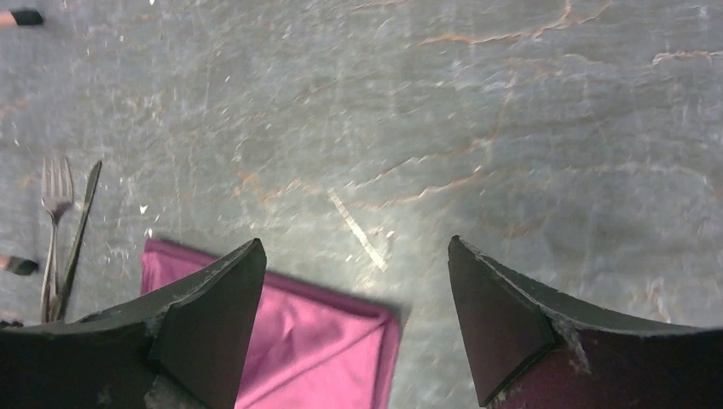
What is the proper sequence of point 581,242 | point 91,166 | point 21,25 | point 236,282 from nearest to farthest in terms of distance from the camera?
point 236,282 → point 581,242 → point 91,166 → point 21,25

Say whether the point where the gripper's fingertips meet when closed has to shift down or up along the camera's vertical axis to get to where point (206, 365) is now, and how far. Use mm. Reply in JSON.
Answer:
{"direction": "down", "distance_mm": 24}

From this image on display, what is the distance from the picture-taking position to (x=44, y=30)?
0.444 meters

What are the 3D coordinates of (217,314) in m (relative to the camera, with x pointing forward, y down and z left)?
(0.099, 0.030, 0.038)

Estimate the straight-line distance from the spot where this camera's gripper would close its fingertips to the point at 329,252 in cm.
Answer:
12.1

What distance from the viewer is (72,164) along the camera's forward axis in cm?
41.4

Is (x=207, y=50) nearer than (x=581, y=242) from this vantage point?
No

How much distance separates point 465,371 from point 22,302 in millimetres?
536

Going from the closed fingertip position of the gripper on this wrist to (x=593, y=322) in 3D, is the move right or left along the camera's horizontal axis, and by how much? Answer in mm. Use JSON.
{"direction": "right", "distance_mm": 45}

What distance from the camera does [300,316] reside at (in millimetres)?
270

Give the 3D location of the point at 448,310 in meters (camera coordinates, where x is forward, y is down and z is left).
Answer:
(0.230, 0.066, -0.055)

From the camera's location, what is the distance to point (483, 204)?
22.2 cm

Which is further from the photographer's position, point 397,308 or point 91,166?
point 91,166

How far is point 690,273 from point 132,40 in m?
0.482

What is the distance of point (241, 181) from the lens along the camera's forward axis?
0.999 ft

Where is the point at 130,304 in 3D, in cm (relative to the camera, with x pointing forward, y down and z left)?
(8.5, 2.3, 5.3)

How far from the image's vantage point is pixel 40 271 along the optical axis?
43.8 centimetres

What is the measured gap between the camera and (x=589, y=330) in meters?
0.060

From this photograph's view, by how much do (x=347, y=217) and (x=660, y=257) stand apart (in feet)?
0.588

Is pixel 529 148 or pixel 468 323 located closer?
pixel 468 323

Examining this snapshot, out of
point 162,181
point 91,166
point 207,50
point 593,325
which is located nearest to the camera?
point 593,325

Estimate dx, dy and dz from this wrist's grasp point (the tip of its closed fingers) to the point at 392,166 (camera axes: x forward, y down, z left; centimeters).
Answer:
(9.8, -4.3, -2.4)

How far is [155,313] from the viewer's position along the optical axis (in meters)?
0.076

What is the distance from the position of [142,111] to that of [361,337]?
0.306 m

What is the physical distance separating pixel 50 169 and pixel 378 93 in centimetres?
42.0

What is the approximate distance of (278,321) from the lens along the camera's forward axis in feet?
0.920

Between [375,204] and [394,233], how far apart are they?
0.95 inches
